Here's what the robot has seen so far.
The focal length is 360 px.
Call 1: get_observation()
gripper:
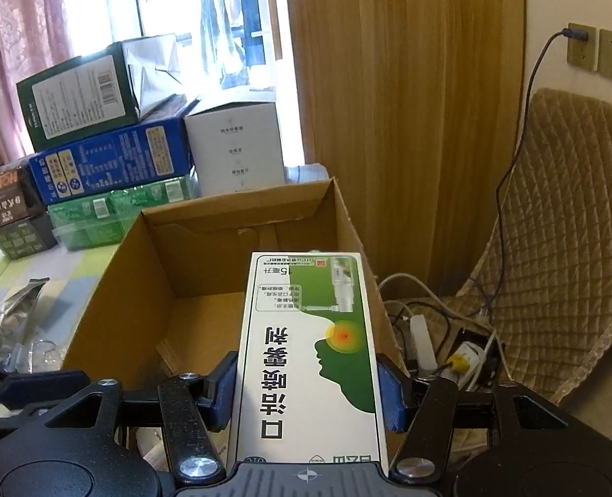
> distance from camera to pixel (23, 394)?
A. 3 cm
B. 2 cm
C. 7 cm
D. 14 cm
D.
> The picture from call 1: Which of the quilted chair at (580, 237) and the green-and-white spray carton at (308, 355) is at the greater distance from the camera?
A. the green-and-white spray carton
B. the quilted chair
B.
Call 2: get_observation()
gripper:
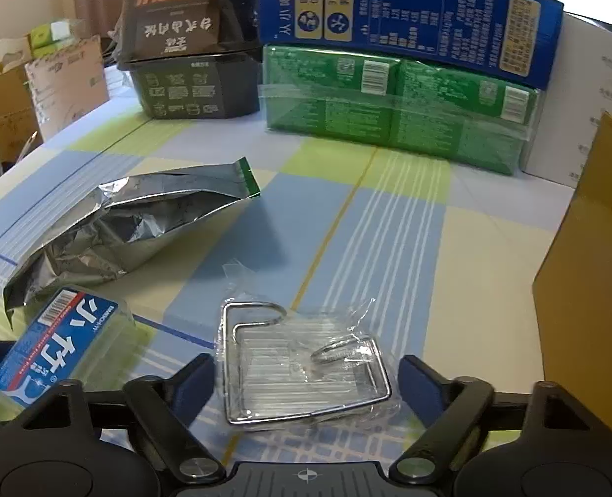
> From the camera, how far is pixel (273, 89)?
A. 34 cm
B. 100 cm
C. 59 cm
A.
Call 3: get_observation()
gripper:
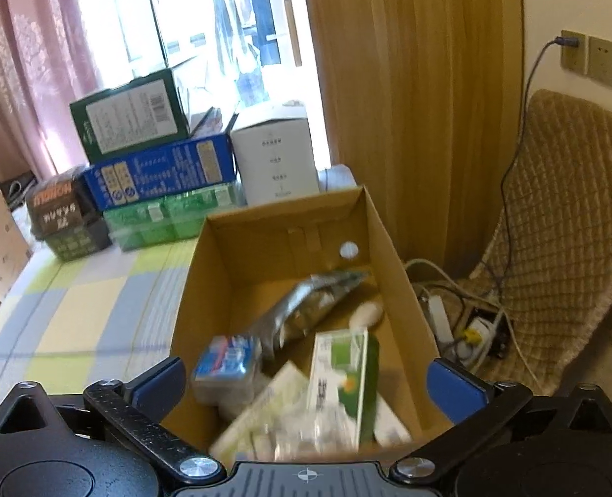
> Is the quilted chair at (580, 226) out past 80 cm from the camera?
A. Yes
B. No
B.
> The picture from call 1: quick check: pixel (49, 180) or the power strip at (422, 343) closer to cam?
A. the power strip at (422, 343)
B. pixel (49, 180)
B.
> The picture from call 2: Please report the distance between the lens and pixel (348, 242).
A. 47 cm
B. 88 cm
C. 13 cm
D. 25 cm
D.
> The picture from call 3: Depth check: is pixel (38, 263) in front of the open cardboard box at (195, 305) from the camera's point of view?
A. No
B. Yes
A.
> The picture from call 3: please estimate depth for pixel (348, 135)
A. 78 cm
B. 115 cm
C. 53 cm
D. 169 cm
A.
